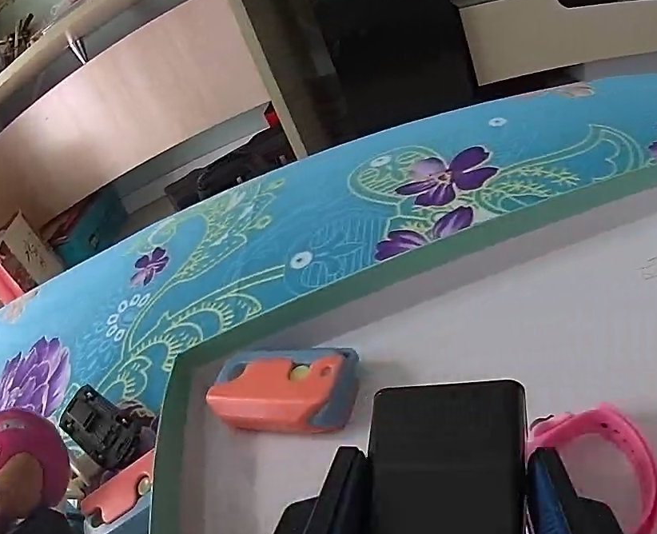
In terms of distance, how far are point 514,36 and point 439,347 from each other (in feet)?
3.85

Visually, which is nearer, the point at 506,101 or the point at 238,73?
the point at 506,101

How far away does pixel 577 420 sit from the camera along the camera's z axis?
14.4 centimetres

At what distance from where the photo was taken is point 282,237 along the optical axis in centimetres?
34.0

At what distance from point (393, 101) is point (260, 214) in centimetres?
96.1

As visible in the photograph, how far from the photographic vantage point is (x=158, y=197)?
5.925 feet

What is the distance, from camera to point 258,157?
3.947 feet

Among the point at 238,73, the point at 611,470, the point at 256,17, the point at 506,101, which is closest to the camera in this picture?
the point at 611,470

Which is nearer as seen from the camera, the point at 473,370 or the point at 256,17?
the point at 473,370

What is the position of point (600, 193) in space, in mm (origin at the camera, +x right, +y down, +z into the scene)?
(133, -41, 216)

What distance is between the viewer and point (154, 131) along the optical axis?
1.47 meters

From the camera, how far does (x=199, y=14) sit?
123.7cm

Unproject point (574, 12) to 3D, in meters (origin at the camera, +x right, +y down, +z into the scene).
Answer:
(0.587, -0.695, 1.041)

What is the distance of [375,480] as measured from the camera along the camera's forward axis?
105 mm

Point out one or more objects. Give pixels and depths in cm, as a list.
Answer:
- orange case (117,496): 21.4 cm
- black plug adapter (444,480): 10.0 cm
- pink watch (613,456): 14.0 cm

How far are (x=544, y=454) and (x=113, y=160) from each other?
1.67 m

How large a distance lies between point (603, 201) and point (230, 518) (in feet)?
0.77

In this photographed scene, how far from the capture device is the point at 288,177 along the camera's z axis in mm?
401
